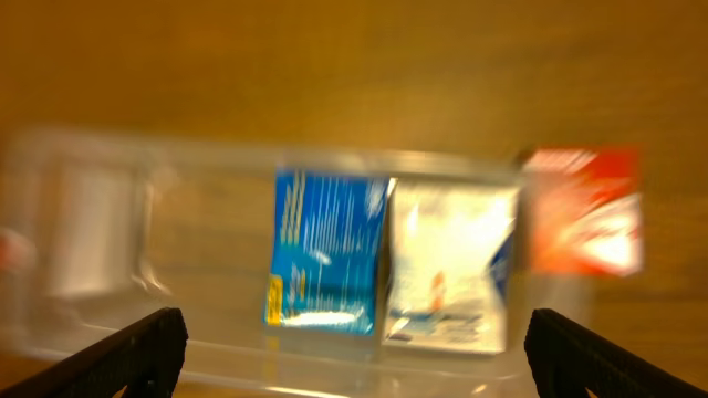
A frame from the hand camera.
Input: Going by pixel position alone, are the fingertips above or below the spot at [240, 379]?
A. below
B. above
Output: B
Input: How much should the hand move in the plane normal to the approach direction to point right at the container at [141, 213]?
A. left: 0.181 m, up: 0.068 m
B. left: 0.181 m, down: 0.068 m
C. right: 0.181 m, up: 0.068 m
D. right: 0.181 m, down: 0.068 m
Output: B
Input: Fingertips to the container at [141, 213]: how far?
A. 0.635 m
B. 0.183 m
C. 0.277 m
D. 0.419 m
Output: C
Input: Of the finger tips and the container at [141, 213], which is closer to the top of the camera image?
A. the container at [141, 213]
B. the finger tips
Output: A
